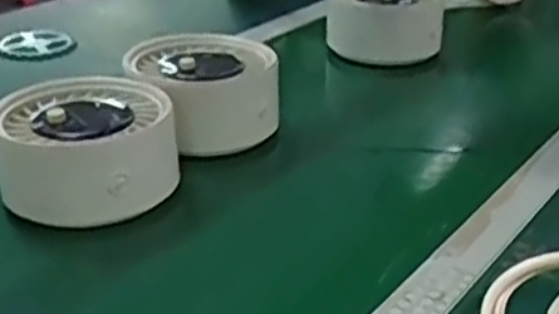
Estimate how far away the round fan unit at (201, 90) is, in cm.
80.6
